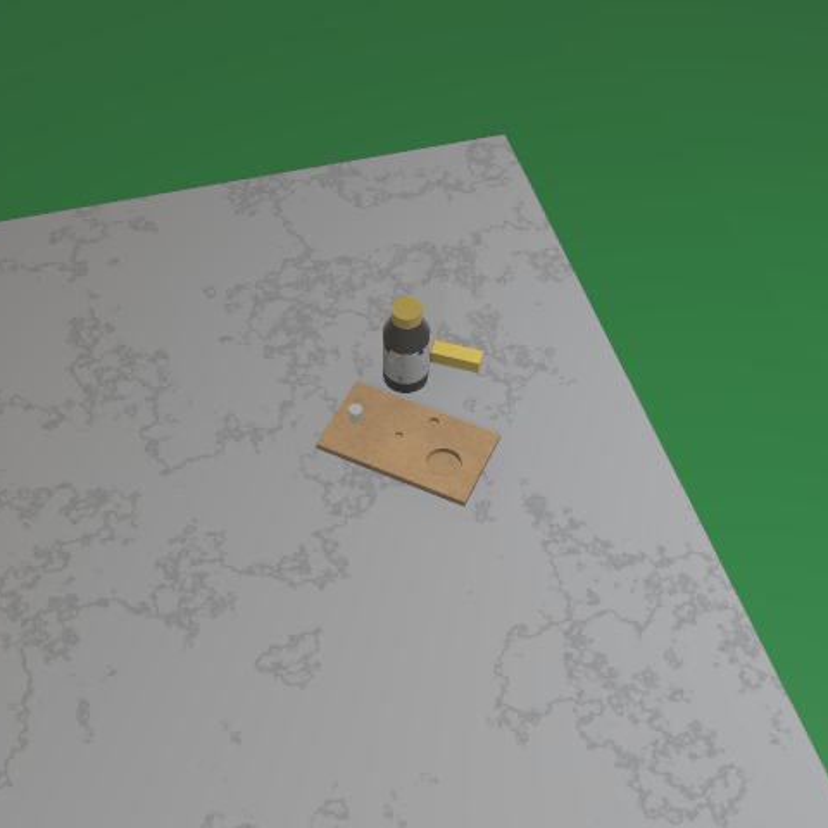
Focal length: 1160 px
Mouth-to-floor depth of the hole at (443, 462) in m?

0.007 m.

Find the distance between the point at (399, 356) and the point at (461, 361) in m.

0.083 m.

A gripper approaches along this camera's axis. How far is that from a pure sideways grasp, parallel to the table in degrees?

52°.

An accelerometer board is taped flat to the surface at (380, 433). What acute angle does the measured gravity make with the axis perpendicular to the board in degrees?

0°.

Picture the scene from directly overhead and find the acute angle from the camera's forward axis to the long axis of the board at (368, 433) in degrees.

66°.

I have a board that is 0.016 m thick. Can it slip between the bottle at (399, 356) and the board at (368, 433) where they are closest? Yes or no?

No.

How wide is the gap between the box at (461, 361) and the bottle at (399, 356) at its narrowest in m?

0.007 m.

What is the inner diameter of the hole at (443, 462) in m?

0.034 m.

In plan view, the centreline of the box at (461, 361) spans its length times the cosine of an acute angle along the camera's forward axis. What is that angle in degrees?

75°.

